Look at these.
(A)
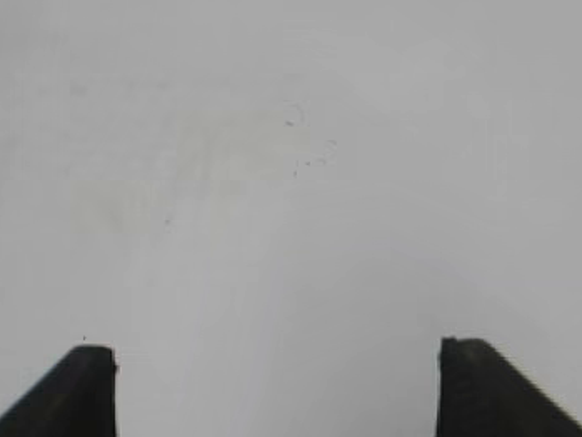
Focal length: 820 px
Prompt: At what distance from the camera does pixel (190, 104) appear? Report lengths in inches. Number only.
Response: 19.1

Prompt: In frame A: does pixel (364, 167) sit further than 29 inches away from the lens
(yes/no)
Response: No.

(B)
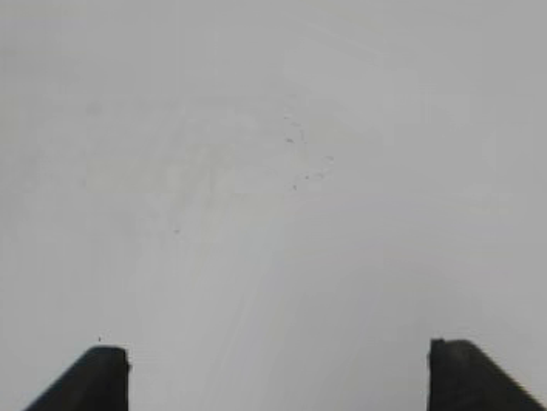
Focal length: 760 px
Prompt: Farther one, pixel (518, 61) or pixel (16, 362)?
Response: pixel (518, 61)

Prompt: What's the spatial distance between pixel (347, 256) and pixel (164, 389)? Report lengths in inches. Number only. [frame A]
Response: 4.5

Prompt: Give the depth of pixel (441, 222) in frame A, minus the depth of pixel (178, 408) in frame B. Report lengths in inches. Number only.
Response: 2.8

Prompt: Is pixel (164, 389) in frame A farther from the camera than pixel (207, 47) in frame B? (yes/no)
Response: No.

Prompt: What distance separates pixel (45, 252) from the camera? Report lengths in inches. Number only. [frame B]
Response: 16.6

